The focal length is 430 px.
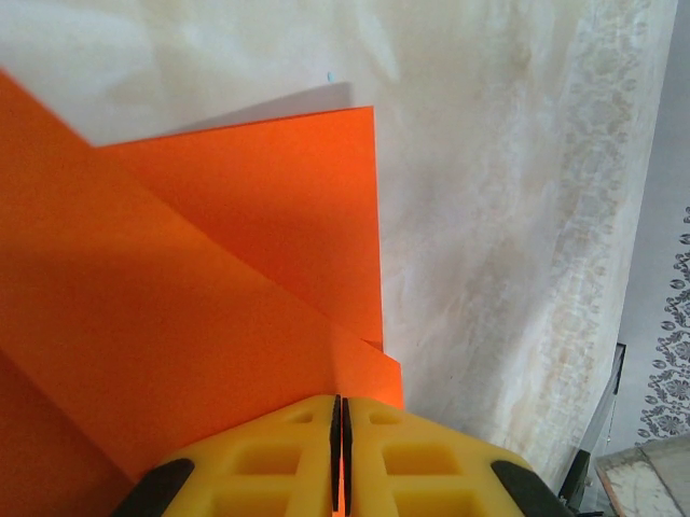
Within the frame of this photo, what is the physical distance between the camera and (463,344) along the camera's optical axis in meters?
0.15

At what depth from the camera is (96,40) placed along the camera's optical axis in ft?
0.17

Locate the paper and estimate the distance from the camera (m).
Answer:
[216, 269], 0.068 m

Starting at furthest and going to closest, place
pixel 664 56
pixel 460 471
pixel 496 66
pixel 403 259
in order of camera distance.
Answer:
pixel 664 56
pixel 496 66
pixel 403 259
pixel 460 471

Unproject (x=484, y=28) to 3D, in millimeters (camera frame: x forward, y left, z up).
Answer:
(123, -43, 69)

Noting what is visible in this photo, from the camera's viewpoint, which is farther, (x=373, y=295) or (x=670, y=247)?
(x=670, y=247)

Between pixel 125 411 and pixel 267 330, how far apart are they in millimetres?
26

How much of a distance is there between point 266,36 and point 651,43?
1.277 ft

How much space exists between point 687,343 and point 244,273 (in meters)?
0.67

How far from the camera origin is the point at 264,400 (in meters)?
0.08

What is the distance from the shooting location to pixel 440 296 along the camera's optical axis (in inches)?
5.25

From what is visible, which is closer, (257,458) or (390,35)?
(257,458)

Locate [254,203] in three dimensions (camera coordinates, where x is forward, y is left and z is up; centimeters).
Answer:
(7.1, 1.4, 1.0)

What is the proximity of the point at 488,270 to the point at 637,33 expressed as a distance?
0.812ft

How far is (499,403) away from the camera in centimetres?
20.2

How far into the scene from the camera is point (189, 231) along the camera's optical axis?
0.06m

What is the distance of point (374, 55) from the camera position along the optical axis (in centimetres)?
9.0

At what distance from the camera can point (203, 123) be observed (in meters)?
0.06
